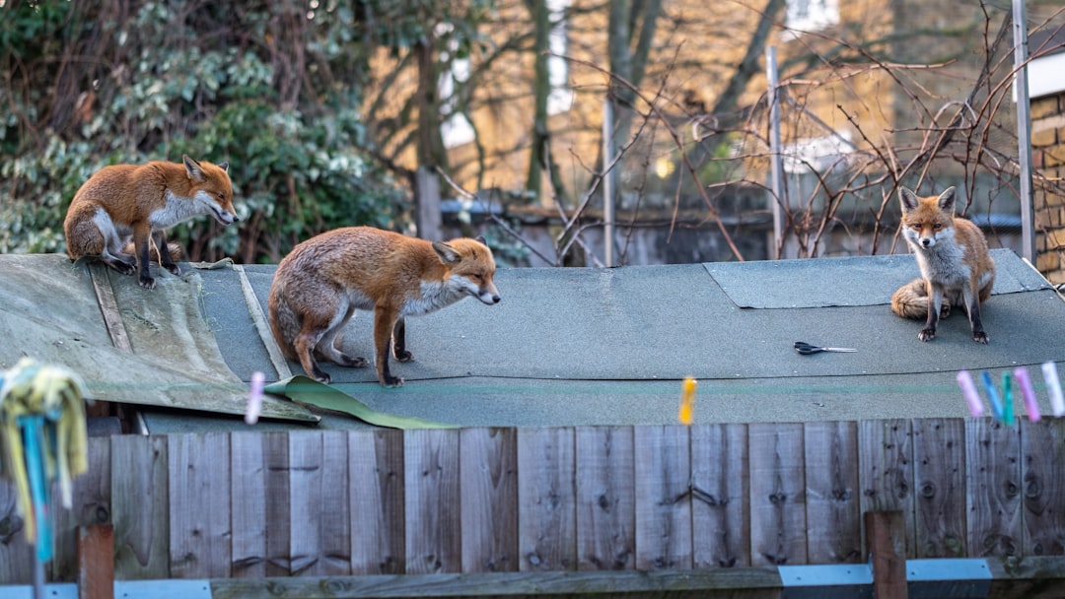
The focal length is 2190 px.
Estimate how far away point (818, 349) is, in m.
11.359
